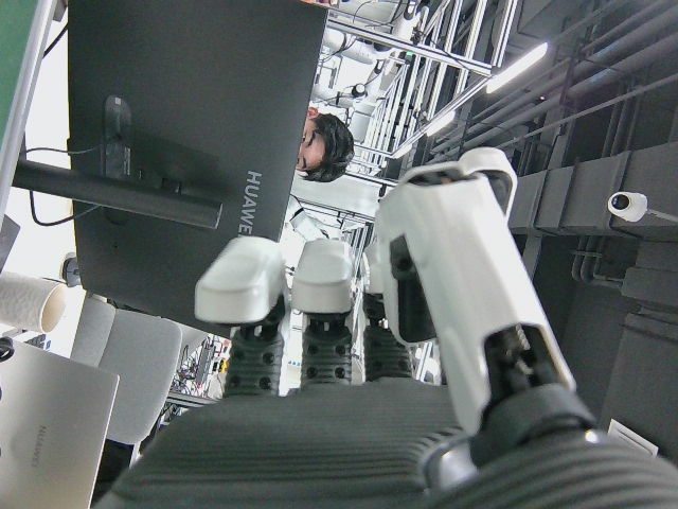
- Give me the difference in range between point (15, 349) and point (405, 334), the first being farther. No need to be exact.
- Approx. 25 inches
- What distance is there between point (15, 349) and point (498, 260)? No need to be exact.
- Approx. 36 inches
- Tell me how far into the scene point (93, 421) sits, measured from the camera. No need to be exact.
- Approx. 32 inches
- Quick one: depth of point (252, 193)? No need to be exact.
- Approx. 27 inches
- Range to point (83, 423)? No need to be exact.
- Approx. 32 inches
